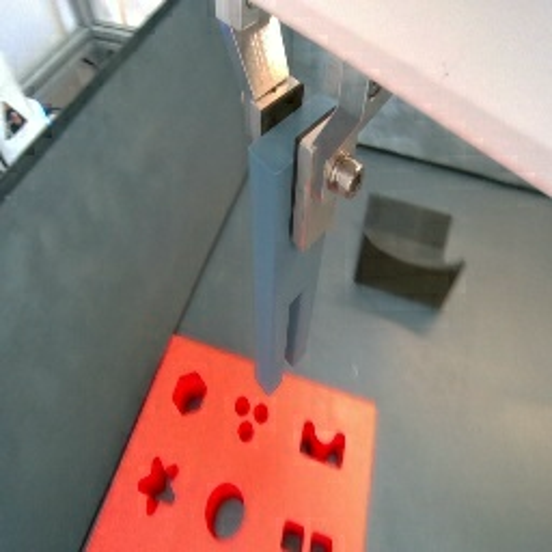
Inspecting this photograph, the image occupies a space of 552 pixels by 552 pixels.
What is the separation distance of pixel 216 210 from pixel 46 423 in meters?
0.302

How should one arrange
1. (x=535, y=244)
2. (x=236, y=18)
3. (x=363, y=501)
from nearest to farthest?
(x=236, y=18) → (x=363, y=501) → (x=535, y=244)

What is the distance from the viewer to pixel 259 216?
0.135 metres

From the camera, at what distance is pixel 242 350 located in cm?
43.1

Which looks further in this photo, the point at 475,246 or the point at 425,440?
the point at 475,246

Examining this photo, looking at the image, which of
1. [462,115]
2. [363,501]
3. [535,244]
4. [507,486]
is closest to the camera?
[462,115]

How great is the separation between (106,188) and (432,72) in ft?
1.339

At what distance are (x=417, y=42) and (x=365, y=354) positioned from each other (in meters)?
0.385

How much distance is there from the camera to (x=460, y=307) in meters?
0.452

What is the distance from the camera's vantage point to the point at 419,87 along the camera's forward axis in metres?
0.069

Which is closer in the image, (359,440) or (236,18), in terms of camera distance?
(236,18)

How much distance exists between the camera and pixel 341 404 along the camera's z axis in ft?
1.130

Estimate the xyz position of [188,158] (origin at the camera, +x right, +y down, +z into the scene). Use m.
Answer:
(-0.119, -0.132, 0.495)

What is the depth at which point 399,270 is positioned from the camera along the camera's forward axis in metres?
0.430

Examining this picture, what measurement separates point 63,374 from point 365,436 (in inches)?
12.12

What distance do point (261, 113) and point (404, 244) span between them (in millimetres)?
420

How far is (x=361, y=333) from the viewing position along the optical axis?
0.438 metres

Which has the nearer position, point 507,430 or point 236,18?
point 236,18

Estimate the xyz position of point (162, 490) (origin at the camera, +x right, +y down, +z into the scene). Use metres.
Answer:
(-0.110, 0.164, 0.345)

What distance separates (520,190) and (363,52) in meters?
0.621

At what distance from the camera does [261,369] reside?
0.747ft

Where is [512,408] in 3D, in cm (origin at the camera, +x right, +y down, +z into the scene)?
(28.2, 11.4, 38.8)

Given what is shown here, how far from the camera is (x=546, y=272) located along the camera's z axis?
0.474 metres
